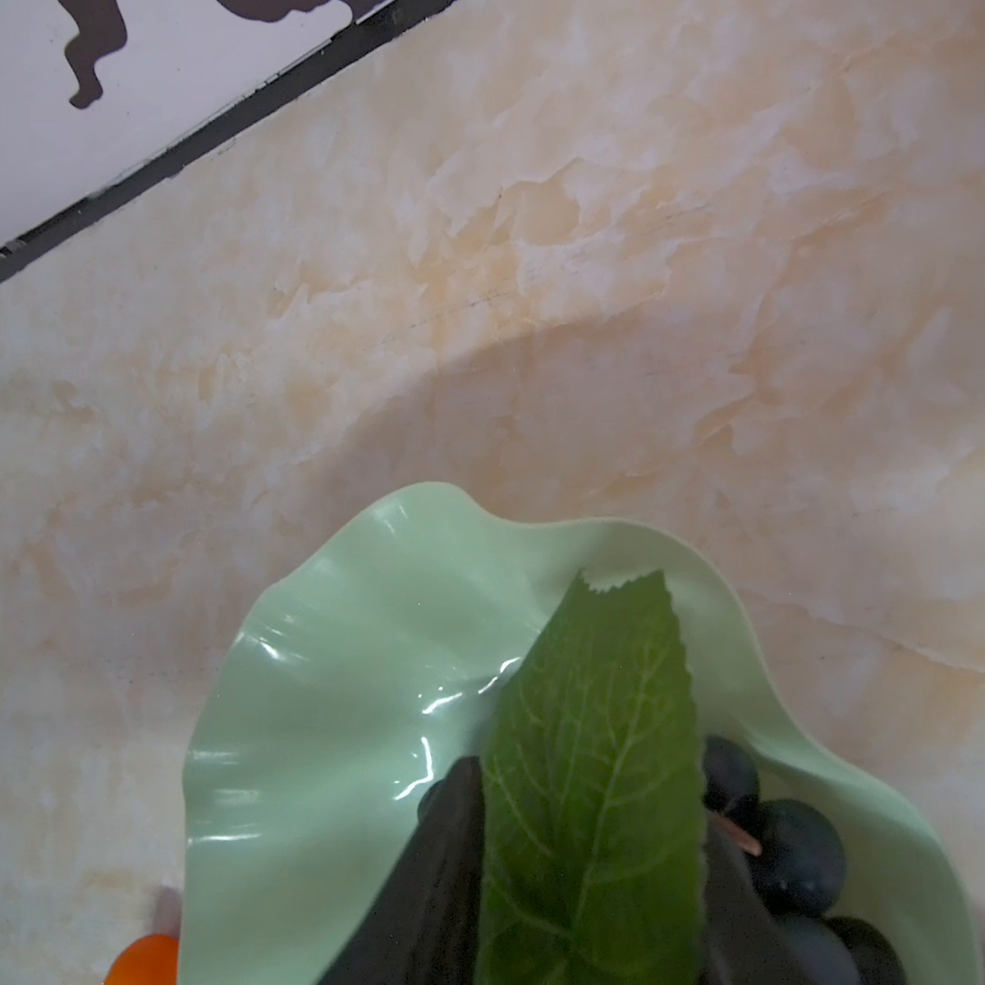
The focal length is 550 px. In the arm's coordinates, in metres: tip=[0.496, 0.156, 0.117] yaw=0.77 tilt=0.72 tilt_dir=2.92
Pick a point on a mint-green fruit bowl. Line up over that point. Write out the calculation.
Mint-green fruit bowl: pixel (382, 644)
Going straight down, the gripper lands at: (683, 662)
Gap right in the image: about -0.100 m
Gap up in the image: about 0.003 m
Image right, in the arm's axes = (cos(yaw), sin(yaw)) = (cos(0.77), sin(0.77)) = (0.718, 0.696)
Image up, in the arm's axes = (-sin(yaw), cos(yaw)) = (-0.696, 0.718)
Move = gap right * image right + gap up * image up = -0.100 * (0.718, 0.696) + 0.003 * (-0.696, 0.718) = (-0.074, -0.067) m
Goal = tip + move = (0.496, 0.156) + (-0.074, -0.067) = (0.422, 0.089) m
Length of the move = sqrt((-0.074)^2 + (-0.067)^2) = 0.100 m
Already lined up (within 0.02 m)? 0.100 >= 0.02, so no
